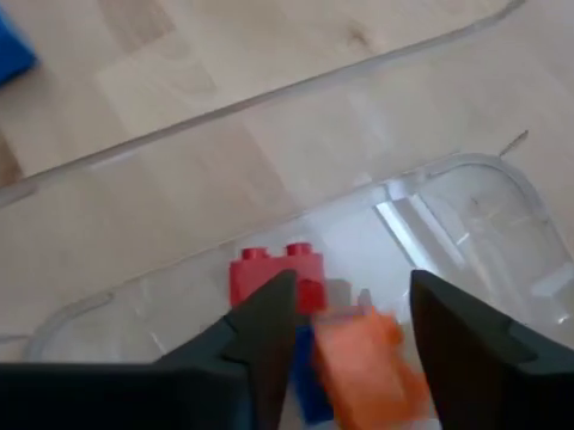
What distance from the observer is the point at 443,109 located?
178mm

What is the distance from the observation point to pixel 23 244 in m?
0.174

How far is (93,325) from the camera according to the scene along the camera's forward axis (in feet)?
0.539

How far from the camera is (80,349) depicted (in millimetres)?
162

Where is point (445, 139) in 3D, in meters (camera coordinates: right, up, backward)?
(0.073, 0.035, -0.174)

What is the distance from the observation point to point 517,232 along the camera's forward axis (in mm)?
162

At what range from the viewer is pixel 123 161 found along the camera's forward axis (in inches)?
7.11

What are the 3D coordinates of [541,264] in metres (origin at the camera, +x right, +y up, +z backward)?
(0.110, -0.021, -0.159)

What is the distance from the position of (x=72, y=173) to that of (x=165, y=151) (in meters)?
0.042

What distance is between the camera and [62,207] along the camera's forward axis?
0.177 metres

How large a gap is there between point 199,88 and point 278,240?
0.083m

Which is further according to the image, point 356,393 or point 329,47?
point 329,47

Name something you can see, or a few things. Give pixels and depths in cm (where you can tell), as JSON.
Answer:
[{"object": "red block", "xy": [252, 274], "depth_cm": 13.4}, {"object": "clear tray", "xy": [471, 190]}, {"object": "orange block", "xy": [365, 356], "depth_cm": 10.9}]

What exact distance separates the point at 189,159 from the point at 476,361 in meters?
0.146

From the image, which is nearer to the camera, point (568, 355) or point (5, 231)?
point (568, 355)

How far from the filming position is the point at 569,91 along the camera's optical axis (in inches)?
6.95

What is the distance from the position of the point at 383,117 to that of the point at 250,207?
74mm

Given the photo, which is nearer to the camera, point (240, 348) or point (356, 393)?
point (240, 348)
